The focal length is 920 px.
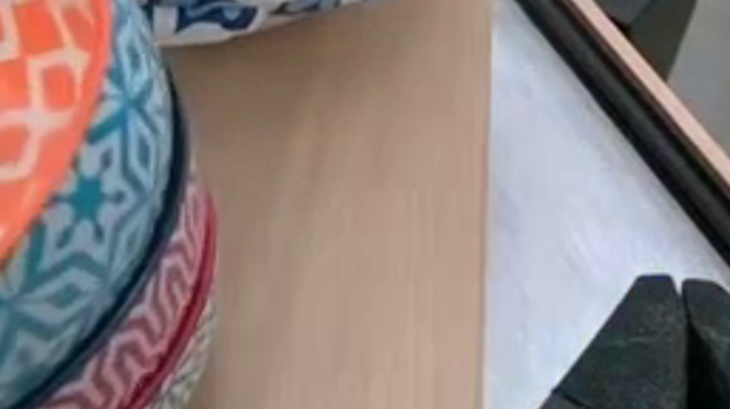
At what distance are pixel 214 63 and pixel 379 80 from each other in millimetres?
53

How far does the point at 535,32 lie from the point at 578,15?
0.092ft

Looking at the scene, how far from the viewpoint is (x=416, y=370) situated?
10.11 inches

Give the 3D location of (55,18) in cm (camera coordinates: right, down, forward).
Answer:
(-5.9, -3.7, 20.0)

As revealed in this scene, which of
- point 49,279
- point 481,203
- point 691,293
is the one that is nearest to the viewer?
point 691,293

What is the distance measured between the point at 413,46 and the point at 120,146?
18.4 centimetres

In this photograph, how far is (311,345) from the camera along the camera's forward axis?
26.2 cm

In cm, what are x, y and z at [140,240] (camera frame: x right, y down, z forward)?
(-3.6, 0.6, 16.8)

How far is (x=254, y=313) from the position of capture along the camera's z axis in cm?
26.8

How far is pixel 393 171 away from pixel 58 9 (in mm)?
121

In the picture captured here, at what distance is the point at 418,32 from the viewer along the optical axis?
330mm

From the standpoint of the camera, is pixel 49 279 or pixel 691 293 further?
pixel 49 279

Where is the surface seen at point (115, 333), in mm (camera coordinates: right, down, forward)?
(-39, 21, 164)

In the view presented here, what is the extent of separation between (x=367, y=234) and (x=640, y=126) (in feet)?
0.885

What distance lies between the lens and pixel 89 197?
151 millimetres

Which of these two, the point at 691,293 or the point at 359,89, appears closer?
the point at 691,293

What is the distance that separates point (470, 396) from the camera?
252mm

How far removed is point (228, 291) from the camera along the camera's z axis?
272 mm

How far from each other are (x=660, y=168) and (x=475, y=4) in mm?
202

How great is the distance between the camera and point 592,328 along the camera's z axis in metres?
0.438

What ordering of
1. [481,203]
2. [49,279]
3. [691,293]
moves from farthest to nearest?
1. [481,203]
2. [49,279]
3. [691,293]

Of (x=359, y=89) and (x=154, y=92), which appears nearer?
(x=154, y=92)

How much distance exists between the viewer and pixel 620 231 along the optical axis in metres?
0.469
